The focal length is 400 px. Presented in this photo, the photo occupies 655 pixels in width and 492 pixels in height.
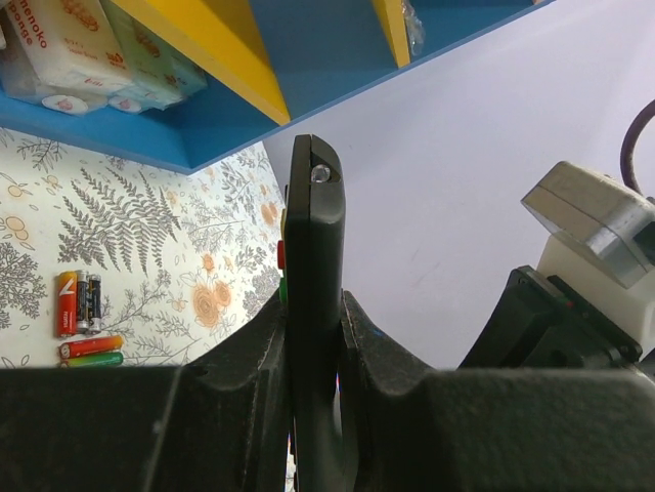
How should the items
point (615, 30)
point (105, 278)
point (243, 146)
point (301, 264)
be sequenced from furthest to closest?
1. point (615, 30)
2. point (243, 146)
3. point (105, 278)
4. point (301, 264)

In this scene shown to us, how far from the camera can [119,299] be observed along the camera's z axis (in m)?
0.310

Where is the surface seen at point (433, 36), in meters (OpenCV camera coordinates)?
(0.111, -0.207, 0.388)

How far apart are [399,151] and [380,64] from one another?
0.379 m

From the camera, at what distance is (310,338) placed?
0.098 m

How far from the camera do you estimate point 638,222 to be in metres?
0.133

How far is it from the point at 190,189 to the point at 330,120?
1.366 feet

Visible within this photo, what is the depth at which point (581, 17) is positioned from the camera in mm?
672

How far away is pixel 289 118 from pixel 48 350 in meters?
0.299

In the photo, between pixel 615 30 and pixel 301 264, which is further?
pixel 615 30

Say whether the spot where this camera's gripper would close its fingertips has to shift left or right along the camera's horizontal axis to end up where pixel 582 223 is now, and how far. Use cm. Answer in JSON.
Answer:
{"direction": "right", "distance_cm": 9.6}

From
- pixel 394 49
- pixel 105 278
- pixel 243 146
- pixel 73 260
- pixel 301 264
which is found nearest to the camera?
pixel 301 264

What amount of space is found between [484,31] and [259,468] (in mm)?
430

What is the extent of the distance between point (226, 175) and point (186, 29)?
1.091ft

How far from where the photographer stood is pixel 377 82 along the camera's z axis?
406 millimetres

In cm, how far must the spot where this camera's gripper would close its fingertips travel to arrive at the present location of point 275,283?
46.3

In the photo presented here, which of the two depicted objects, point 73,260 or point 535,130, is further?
point 535,130

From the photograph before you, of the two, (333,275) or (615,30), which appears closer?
(333,275)

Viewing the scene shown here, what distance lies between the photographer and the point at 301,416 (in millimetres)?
108

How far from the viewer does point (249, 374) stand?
7.2 cm

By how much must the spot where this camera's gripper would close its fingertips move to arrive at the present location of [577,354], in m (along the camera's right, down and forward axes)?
(0.103, 0.023, 0.006)

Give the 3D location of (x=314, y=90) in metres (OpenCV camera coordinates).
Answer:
(-0.005, -0.167, 0.421)

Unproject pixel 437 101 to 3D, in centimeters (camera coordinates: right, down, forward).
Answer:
(22.0, -27.5, 74.4)

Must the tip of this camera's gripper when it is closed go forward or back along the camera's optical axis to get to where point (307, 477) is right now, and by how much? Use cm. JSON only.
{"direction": "back", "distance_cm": 3.7}

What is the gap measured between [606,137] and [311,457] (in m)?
0.786

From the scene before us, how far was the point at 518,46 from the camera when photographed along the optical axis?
70.2 cm

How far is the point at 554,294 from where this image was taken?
17.9cm
